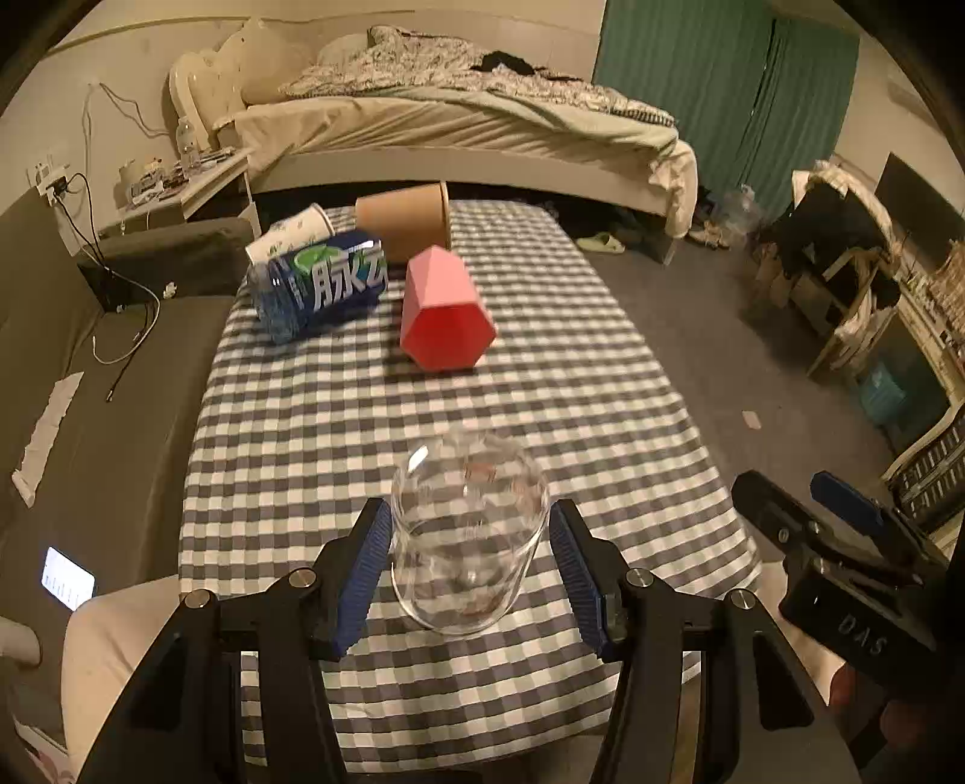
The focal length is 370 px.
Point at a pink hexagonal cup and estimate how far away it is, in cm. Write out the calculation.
Pixel: (442, 314)
Edge pixels: (399, 333), (478, 293)
Apparent size = √((478 − 399)² + (333 − 293)²) = 89 px
Real size ≈ 6.0 cm
Distance = focal length × real size ÷ apparent size = 370 × 6.0 ÷ 89 = 24.9 cm
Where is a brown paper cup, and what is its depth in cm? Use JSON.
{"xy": [403, 221], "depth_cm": 30.0}
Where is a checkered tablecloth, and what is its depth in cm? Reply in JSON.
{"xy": [373, 423], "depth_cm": 24.7}
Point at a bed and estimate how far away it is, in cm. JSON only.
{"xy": [458, 133], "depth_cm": 103.5}
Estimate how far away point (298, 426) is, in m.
0.238
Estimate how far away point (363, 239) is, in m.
0.274
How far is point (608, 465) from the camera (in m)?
0.245
